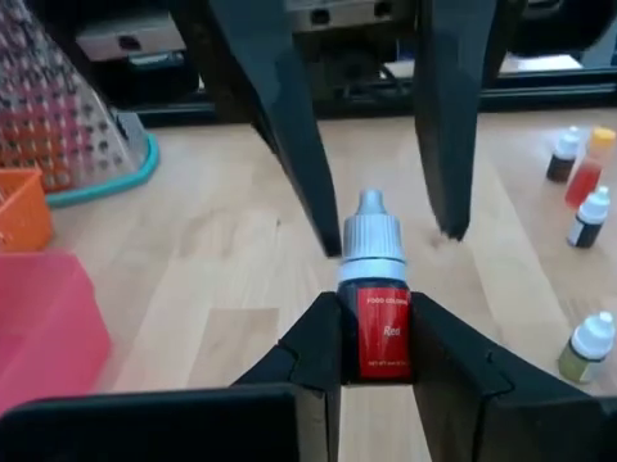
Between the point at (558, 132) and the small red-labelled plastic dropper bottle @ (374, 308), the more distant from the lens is the point at (558, 132).
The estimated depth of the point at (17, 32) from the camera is three hundred forty-eight millimetres.
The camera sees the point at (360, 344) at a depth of eighty-six millimetres.
